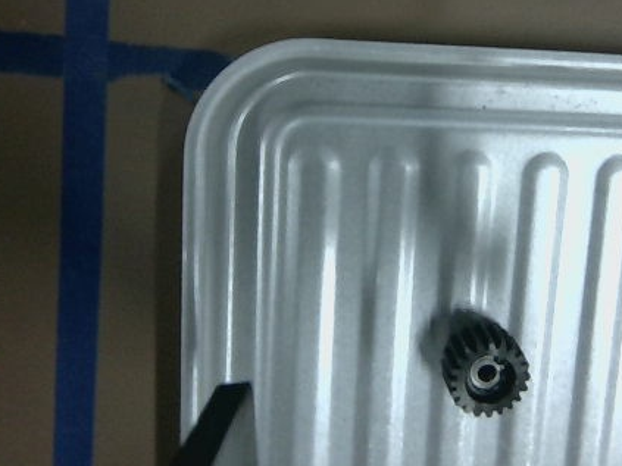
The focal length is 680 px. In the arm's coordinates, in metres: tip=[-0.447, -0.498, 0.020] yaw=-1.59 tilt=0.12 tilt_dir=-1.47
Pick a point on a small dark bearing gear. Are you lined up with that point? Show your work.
Small dark bearing gear: at (484, 365)
Spot straight below the gripper: (444, 364)
Error right in the picture ~ 0.011 m
Error up in the picture ~ -0.001 m
Picture right, in the arm's axes = (cos(yaw), sin(yaw)) = (cos(-1.59), sin(-1.59)) = (-0.019, -1.000)
Picture up, in the arm's axes = (-sin(yaw), cos(yaw)) = (1.000, -0.019)
Move = error right * picture right + error up * picture up = 0.011 * (-0.019, -1.000) + (-0.001) * (1.000, -0.019) = (-0.001, -0.011) m
Target = tip + move = (-0.447, -0.498) + (-0.001, -0.011) = (-0.448, -0.509) m
Length of the move = sqrt((-0.001)**2 + (-0.011)**2) = 0.011 m
Lined up (within 0.02 m)? 0.011 < 0.02, so yes
